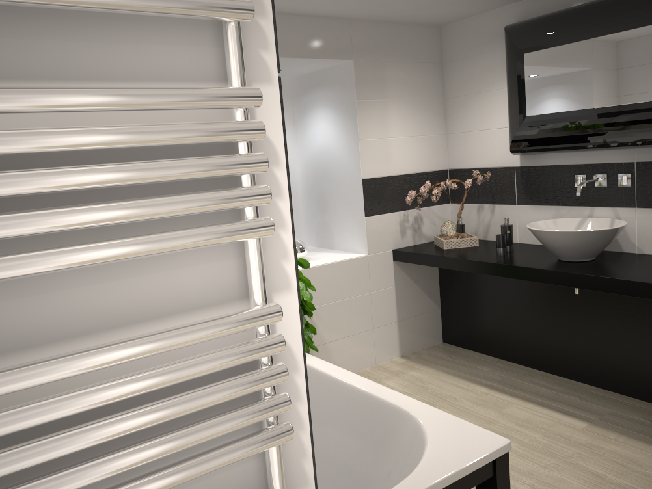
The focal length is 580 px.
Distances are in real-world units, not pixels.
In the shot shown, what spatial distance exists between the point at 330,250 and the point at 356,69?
4.59ft

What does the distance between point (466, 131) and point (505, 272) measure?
1.38 m

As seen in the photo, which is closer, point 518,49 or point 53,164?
point 53,164

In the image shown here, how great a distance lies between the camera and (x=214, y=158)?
1.91 ft

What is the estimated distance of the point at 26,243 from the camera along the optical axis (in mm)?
533

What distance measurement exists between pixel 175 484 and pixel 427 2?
3.72 metres

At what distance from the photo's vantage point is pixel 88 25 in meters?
0.55

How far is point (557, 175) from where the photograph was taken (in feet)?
12.7

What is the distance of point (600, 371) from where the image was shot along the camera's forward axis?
3.64m

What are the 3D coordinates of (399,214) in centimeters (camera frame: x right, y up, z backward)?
(56, 23, -438)

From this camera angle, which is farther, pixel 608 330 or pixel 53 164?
pixel 608 330

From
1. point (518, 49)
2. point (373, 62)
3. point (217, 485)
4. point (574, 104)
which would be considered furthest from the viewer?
point (373, 62)

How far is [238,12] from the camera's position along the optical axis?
579 millimetres

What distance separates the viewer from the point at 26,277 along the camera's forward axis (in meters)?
0.54

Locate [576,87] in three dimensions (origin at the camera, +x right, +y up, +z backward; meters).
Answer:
(1.48, 0.93, -3.38)

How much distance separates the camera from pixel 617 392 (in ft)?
11.7

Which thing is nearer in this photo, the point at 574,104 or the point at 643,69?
the point at 643,69

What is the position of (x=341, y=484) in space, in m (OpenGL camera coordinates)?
(0.06, -0.99, -2.41)

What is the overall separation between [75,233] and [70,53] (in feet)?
0.56

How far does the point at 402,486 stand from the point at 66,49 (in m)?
1.43

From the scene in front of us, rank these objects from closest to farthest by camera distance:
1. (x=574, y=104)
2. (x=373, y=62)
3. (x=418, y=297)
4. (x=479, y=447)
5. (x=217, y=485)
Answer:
(x=217, y=485) < (x=479, y=447) < (x=574, y=104) < (x=373, y=62) < (x=418, y=297)

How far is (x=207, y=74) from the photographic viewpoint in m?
0.62

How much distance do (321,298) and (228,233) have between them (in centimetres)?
346
